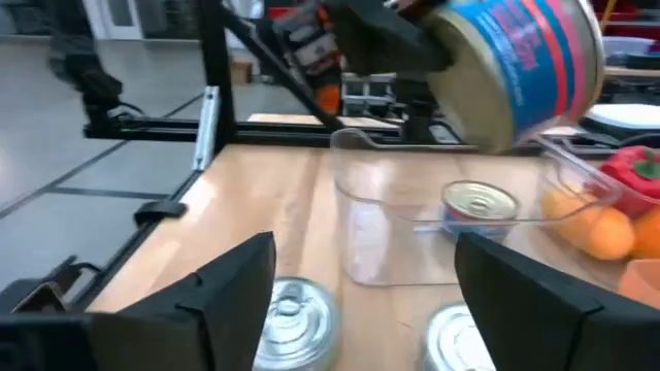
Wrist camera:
* **the tin can at x=521, y=80 from fingertips, gripper axes:** Right 8 cm, up 5 cm, forward 7 cm
* **measured depth of the pepper at x=631, y=166:** 35 cm
* **sideways offset of the pepper at x=631, y=166 from fingertips:** Right 31 cm
